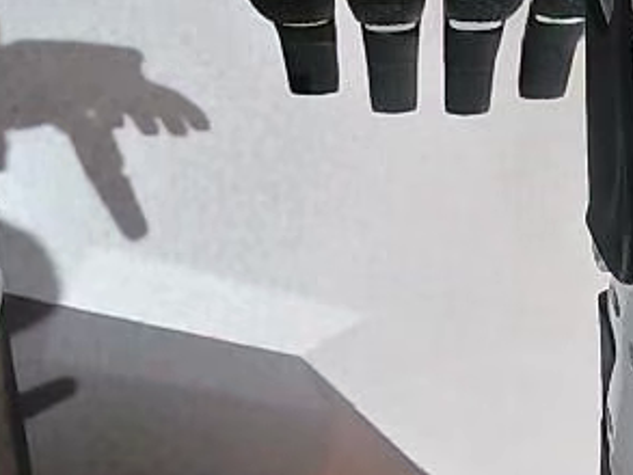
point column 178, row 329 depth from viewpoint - 0.699 m
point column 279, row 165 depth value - 0.718 m
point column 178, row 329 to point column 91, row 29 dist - 0.278 m
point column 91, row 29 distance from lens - 0.626 m
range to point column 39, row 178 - 0.627 m
